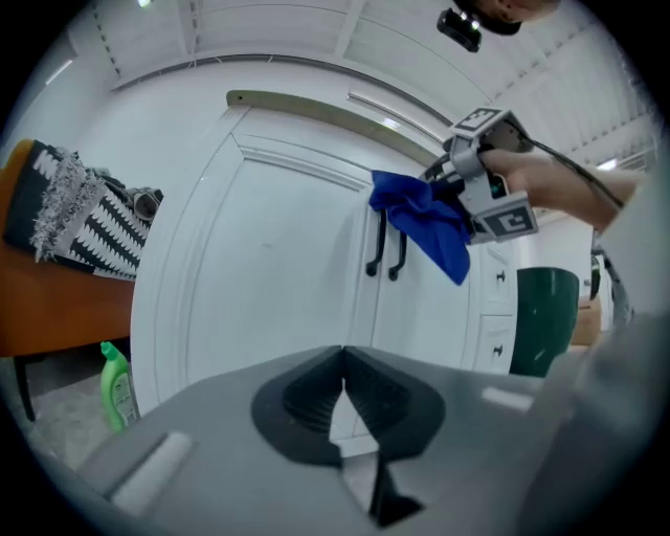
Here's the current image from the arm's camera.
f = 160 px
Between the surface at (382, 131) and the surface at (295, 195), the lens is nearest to the surface at (295, 195).
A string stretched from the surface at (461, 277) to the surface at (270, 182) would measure 270 mm.
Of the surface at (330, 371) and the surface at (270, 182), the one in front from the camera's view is the surface at (330, 371).
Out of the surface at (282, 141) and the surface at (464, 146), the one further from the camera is the surface at (282, 141).
